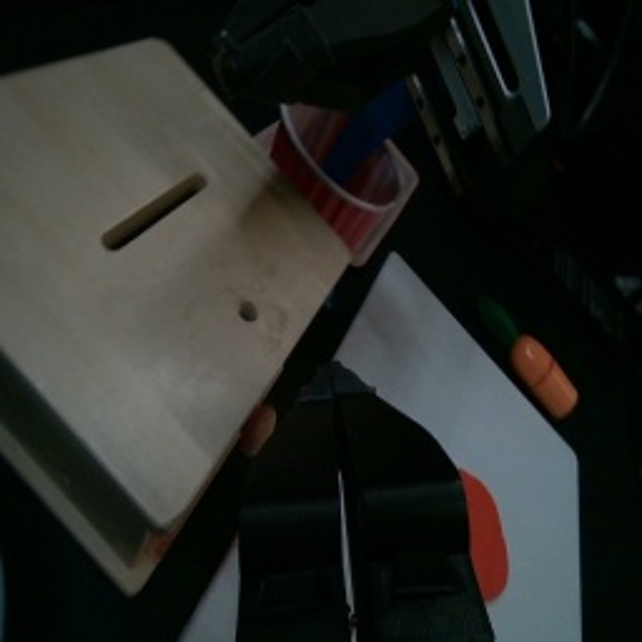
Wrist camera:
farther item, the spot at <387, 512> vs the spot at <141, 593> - the spot at <141, 593>
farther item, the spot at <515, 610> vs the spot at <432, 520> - the spot at <515, 610>
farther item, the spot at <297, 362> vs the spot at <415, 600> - the spot at <297, 362>
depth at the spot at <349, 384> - 124 mm
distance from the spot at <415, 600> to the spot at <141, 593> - 179 mm
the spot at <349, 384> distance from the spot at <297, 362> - 183 mm
